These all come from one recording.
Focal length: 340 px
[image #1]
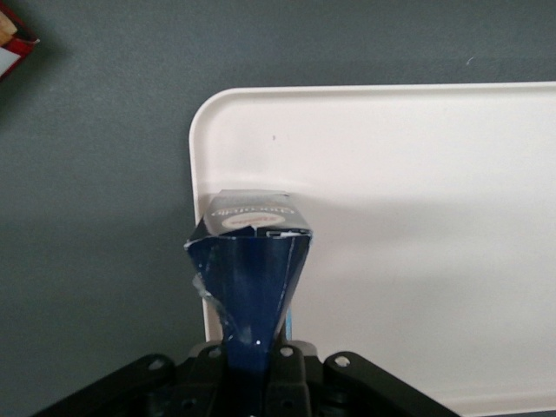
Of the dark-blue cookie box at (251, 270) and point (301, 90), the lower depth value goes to the dark-blue cookie box at (251, 270).
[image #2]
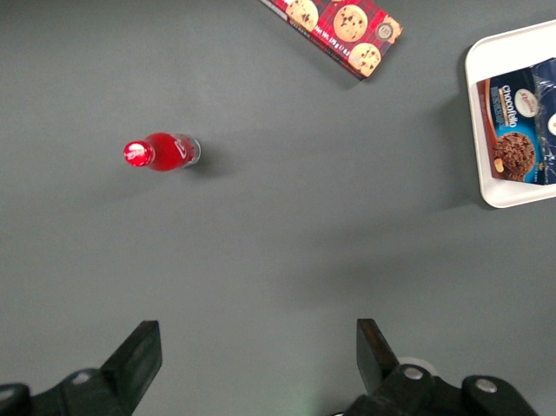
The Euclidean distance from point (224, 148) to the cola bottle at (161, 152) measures 185mm.
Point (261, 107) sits 536mm from the camera.
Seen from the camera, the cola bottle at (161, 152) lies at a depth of 371mm.
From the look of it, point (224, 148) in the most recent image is 548mm from the camera.
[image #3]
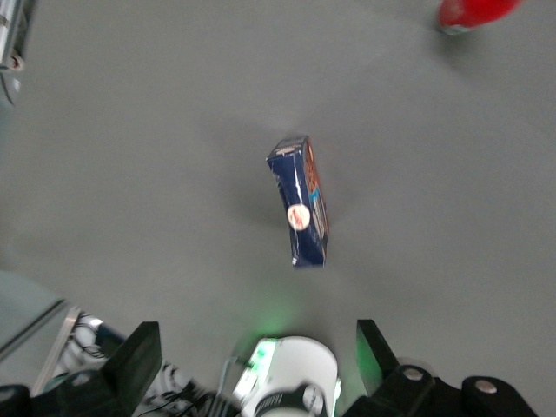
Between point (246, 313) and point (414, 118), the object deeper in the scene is point (246, 313).
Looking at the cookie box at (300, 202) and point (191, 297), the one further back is point (191, 297).
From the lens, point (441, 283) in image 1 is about 254mm away.
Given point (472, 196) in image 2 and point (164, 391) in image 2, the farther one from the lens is point (164, 391) in image 2.
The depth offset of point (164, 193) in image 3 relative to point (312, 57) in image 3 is 116mm.
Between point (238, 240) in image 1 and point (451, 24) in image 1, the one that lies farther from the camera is point (451, 24) in image 1.
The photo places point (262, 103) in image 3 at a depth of 476mm.
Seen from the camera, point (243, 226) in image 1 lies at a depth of 121mm.
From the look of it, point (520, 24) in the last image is 400mm from the camera.
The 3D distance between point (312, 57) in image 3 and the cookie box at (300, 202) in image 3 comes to 211mm.
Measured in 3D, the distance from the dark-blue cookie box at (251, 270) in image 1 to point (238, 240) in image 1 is 10mm.
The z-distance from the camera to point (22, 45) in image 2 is 515mm.
